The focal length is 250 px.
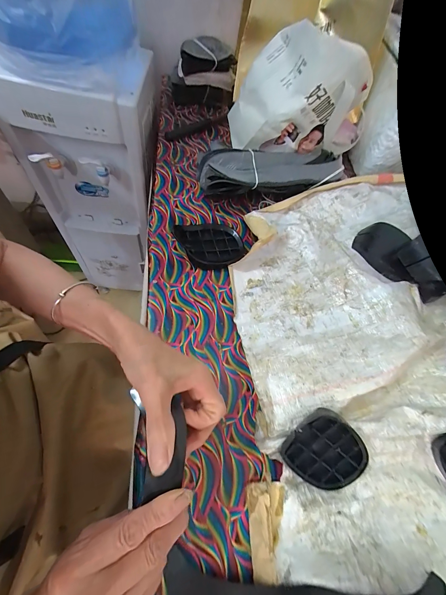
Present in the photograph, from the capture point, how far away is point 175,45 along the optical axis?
2.061 ft

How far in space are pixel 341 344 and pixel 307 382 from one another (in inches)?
3.47

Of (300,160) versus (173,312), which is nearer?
(173,312)

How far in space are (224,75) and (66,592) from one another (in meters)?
0.934

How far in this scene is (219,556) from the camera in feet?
0.908

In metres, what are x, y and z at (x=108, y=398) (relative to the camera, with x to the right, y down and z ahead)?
(-0.184, 0.163, 0.407)

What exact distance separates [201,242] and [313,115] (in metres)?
0.344

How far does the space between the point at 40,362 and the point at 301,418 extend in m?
0.403

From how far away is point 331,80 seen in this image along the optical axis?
0.460m

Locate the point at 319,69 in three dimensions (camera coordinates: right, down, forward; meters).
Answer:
(0.174, -0.410, 0.456)

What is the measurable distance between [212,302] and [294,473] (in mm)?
260

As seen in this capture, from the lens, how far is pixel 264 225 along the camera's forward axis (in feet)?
1.488

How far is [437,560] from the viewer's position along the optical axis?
0.302m

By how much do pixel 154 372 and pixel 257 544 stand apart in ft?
0.786

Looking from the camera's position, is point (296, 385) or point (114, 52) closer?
point (296, 385)

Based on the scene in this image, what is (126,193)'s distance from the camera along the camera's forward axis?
0.689 metres

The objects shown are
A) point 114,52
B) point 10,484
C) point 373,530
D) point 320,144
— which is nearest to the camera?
point 10,484

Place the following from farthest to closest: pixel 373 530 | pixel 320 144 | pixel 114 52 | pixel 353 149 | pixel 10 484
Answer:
pixel 353 149, pixel 320 144, pixel 114 52, pixel 373 530, pixel 10 484

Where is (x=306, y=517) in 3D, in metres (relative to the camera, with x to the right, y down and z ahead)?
(0.100, 0.266, 0.306)

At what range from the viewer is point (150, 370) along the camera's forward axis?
21.9 cm

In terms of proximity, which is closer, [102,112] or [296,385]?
[296,385]

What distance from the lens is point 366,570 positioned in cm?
28.6

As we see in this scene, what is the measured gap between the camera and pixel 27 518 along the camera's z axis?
1.061ft
